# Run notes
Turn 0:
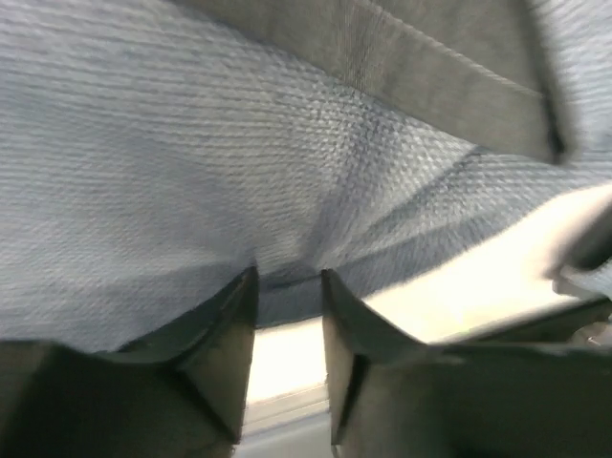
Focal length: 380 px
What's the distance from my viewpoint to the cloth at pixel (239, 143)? about 11.0 cm
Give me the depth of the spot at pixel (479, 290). about 22.6 cm
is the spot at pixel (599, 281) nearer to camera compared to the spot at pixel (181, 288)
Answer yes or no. no
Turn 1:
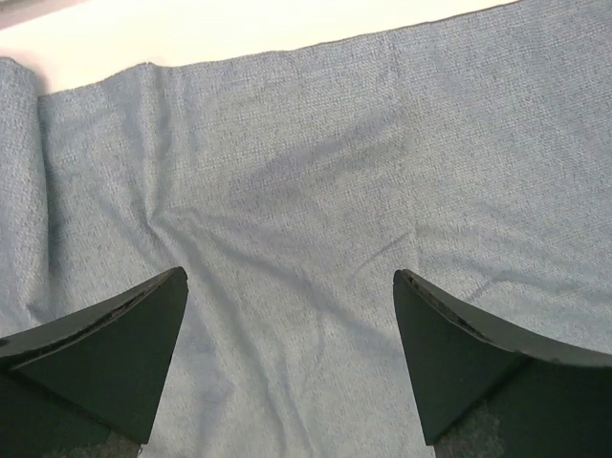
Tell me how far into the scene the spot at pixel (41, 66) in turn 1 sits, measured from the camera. about 28.0 cm
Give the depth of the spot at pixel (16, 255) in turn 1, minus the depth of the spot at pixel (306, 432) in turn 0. -4.8 cm
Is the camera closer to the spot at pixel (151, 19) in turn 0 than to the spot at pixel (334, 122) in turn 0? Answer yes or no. yes
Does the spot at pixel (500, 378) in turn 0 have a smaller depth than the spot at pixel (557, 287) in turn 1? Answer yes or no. yes
